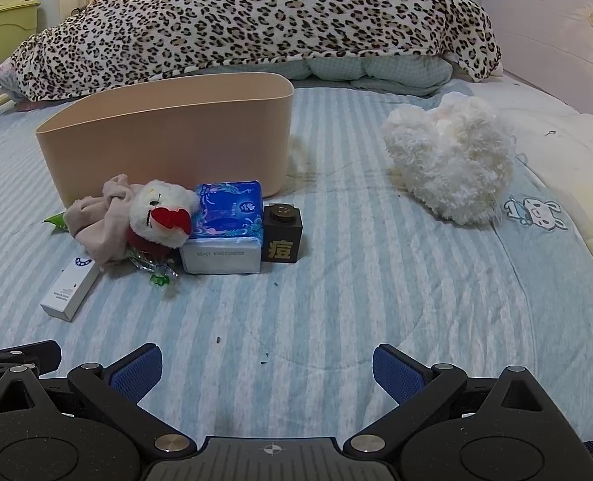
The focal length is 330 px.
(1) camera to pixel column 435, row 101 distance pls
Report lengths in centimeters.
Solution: Roughly 73.0 centimeters from the viewpoint.
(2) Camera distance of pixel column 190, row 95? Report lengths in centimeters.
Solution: Pixel column 190, row 95 sits about 44.4 centimeters away.
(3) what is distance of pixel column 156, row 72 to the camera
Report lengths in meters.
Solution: 0.733 meters, roughly.
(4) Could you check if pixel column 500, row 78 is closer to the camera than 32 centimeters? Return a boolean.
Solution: false
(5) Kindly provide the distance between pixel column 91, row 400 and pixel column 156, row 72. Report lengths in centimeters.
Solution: I get 88.3 centimeters.
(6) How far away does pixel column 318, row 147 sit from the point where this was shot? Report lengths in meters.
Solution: Pixel column 318, row 147 sits about 0.479 meters away.
